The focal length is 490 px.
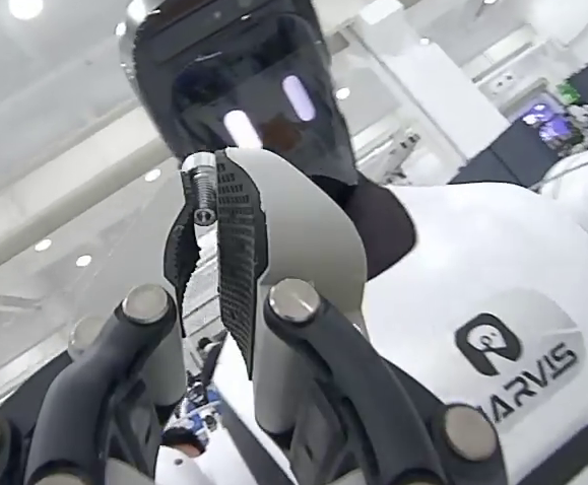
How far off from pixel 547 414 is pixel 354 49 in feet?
16.761

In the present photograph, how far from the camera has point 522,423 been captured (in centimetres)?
27.3

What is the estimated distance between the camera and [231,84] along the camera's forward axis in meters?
0.344

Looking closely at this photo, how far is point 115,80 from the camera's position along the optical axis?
424.8 centimetres

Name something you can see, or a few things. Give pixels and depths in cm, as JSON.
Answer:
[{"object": "small metal bolt", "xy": [199, 170], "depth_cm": 12.5}]

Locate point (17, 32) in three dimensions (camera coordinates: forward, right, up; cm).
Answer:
(328.6, -209.6, 154.9)

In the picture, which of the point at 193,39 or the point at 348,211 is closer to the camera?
the point at 193,39

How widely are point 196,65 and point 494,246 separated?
239 mm

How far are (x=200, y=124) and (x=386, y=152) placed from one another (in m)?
5.308

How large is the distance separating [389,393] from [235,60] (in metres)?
0.310

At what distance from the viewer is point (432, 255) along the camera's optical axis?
13.35 inches

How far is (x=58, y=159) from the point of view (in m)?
4.353

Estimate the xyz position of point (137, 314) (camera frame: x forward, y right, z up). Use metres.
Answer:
(0.084, -0.028, -0.013)

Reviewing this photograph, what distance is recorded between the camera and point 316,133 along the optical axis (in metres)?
0.383

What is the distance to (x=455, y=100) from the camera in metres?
4.566

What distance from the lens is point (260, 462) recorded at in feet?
1.097

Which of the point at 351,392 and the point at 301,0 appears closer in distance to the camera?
the point at 351,392

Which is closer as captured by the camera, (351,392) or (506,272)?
(351,392)
